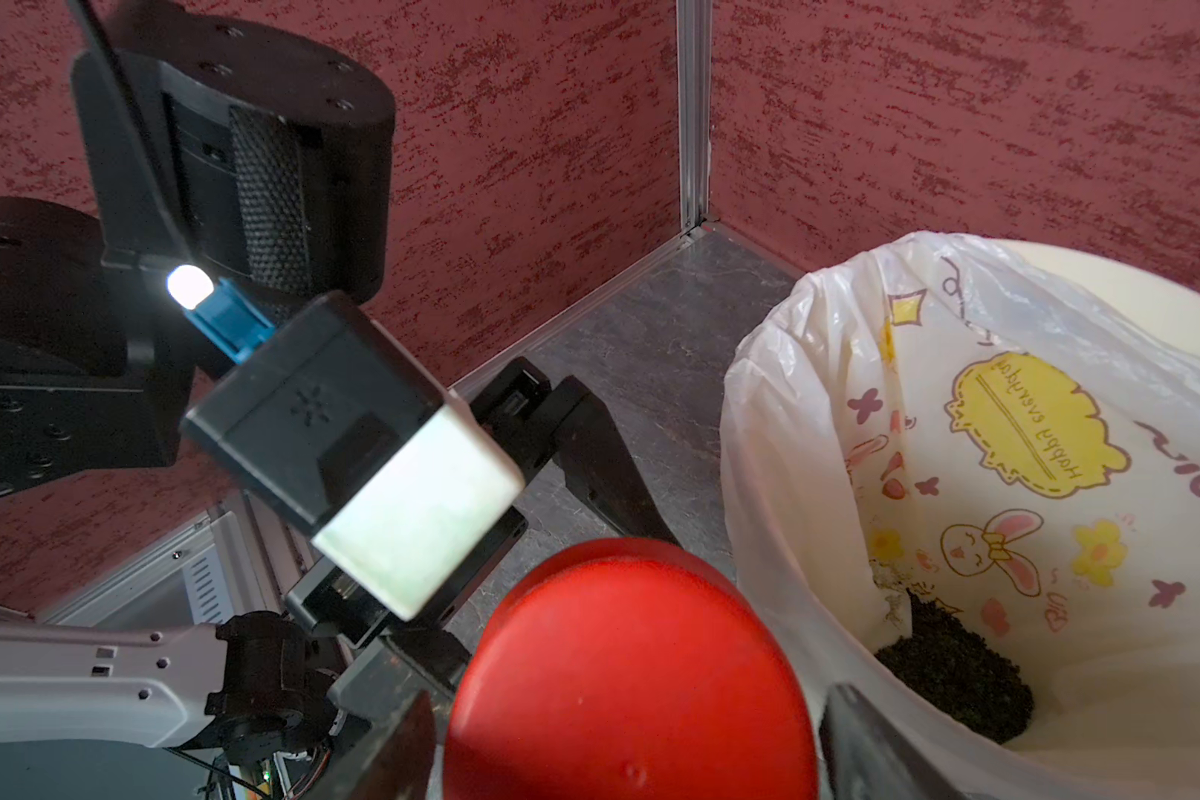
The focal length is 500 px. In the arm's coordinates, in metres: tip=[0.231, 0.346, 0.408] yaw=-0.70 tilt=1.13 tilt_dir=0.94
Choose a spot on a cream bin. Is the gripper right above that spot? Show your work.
Cream bin: at (1153, 325)
Spot straight below the gripper: (626, 722)
Error right in the image ≈ 0.256 m
Error up in the image ≈ 0.182 m
Image right, in the arm's axes = (cos(yaw), sin(yaw)) = (cos(-0.70), sin(-0.70)) = (0.765, -0.644)
Image up, in the arm's axes = (-sin(yaw), cos(yaw)) = (0.644, 0.765)
Move = error right * image right + error up * image up = 0.256 * (0.765, -0.644) + 0.182 * (0.644, 0.765) = (0.313, -0.026) m
New position = tip + move = (0.231, 0.346) + (0.313, -0.026) = (0.544, 0.320) m
Length of the move = sqrt(0.313^2 + (-0.026)^2) = 0.314 m
Lined up (within 0.02 m)? 0.314 >= 0.02, so no
